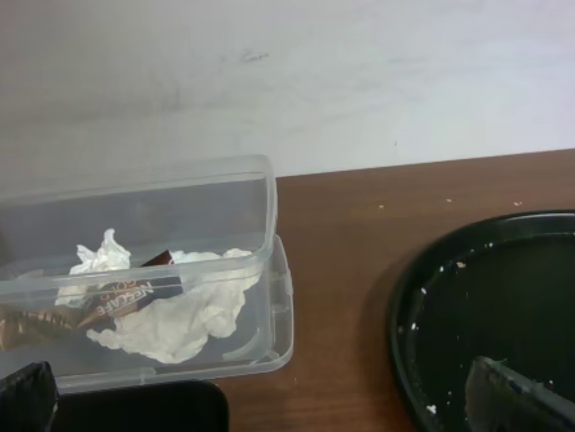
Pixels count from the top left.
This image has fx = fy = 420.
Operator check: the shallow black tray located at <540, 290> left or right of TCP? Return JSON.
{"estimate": "right"}
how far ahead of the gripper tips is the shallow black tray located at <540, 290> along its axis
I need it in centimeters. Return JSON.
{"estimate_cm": 22.2}
